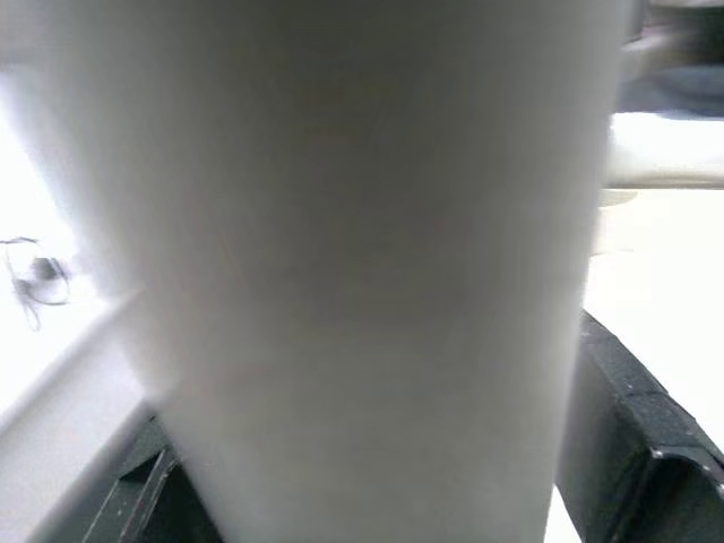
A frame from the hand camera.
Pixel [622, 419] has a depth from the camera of 6.0 cm.
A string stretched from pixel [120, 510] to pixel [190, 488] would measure 0.9 cm.
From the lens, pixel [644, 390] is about 6.5 cm away.
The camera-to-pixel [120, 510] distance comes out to 5.5 cm.
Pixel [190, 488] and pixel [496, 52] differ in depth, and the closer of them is pixel [496, 52].
